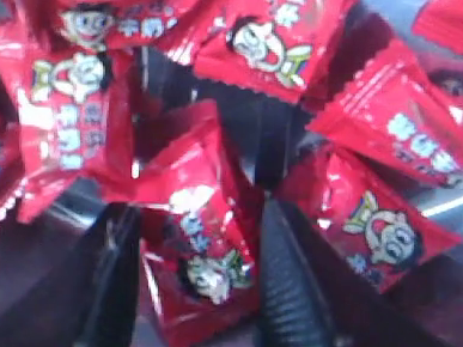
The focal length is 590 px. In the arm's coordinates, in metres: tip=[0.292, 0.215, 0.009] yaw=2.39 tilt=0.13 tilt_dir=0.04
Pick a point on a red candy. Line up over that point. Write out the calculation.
Red candy: at (372, 226)
Where the gripper would land: (202, 244)
Error right in the image ~ 0.034 m
Error up in the image ~ 0.003 m
Image right, in the arm's axes = (cos(yaw), sin(yaw)) = (cos(2.39), sin(2.39)) = (-0.731, 0.683)
Image up, in the arm's axes = (-sin(yaw), cos(yaw)) = (-0.683, -0.731)
Move = error right * image right + error up * image up = 0.034 * (-0.731, 0.683) + 0.003 * (-0.683, -0.731) = (-0.027, 0.021) m
New position = tip + move = (0.292, 0.215) + (-0.027, 0.021) = (0.265, 0.236) m
Length of the move = sqrt((-0.027)**2 + 0.021**2) = 0.034 m
Lined up already (within 0.02 m)? 0.034 >= 0.02, so no
